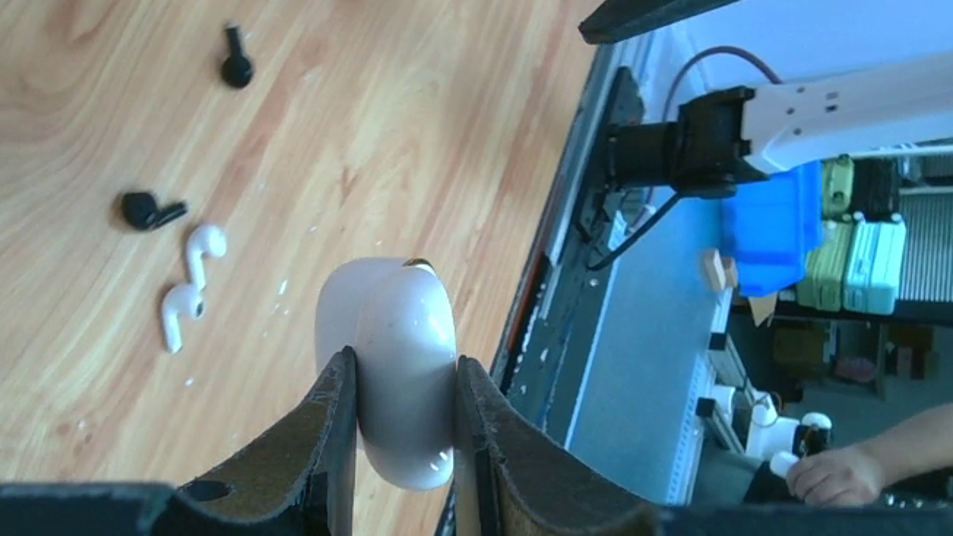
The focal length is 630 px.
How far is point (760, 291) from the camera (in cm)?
99.3
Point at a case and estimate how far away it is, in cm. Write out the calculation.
Position in the image: (879, 243)
Edge pixels: (869, 313), (880, 223)
Apparent span = sqrt((880 - 869)**2 + (313 - 223)**2) = 91 px
True span ~ 53.2 cm
Depth = focal length * true span / apparent span = 630 * 53.2 / 91 = 368.3 cm
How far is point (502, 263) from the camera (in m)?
0.51
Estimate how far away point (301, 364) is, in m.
0.35
